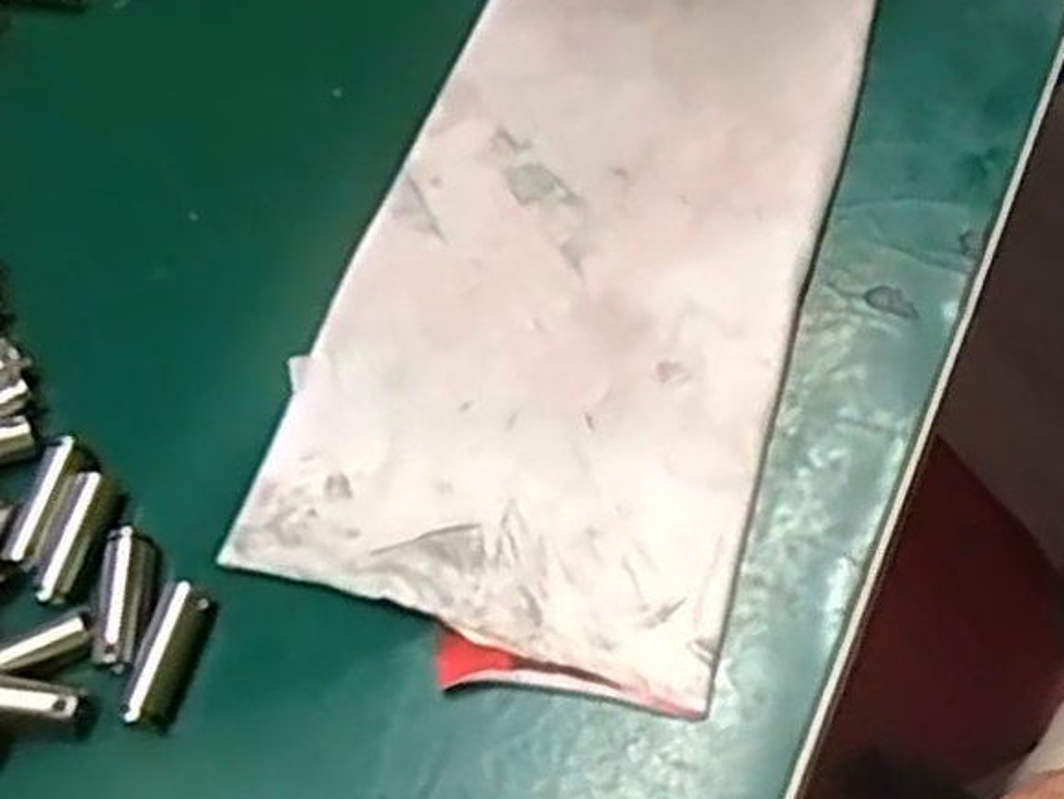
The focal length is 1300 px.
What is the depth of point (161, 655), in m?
0.218
